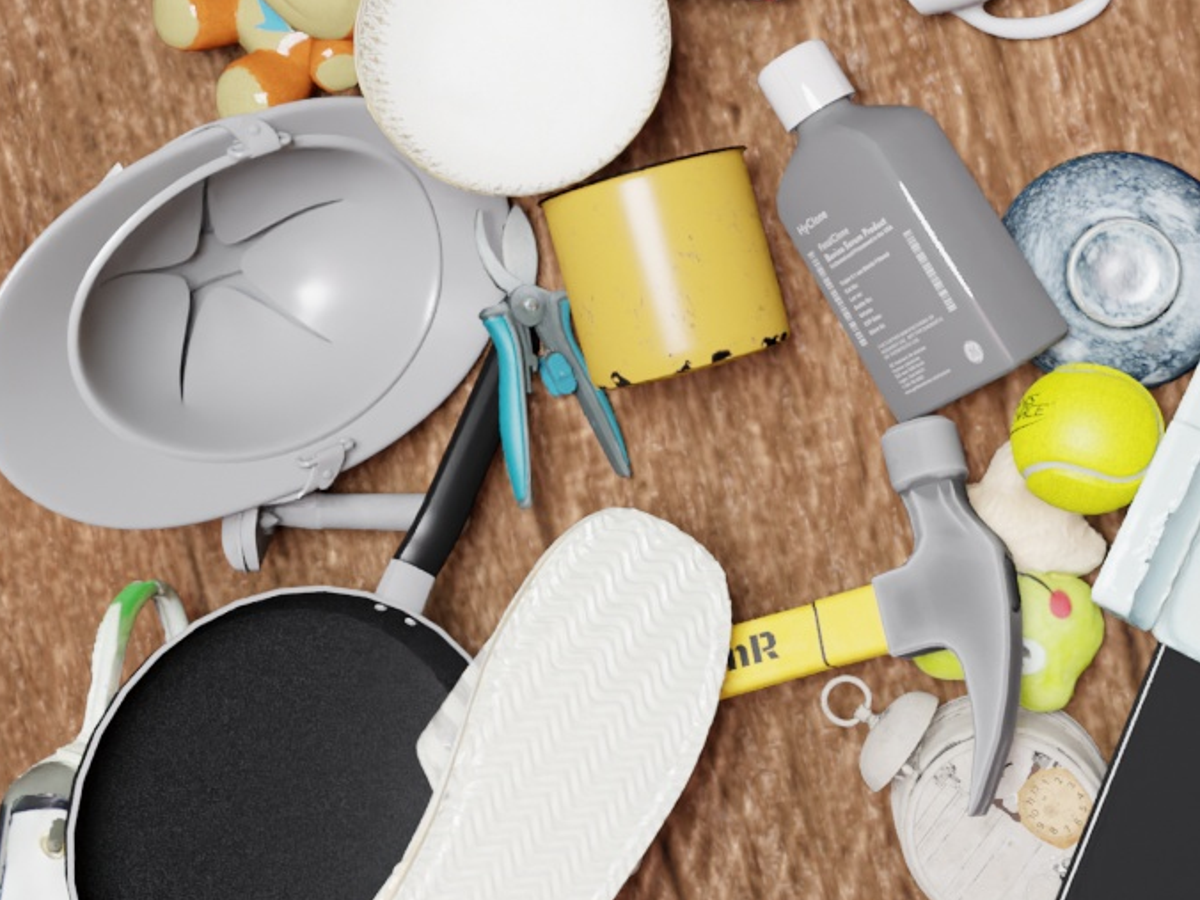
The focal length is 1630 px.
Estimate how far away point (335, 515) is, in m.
0.789
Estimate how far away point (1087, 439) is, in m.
0.681
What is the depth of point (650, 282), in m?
0.719
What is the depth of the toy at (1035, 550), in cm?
75.4
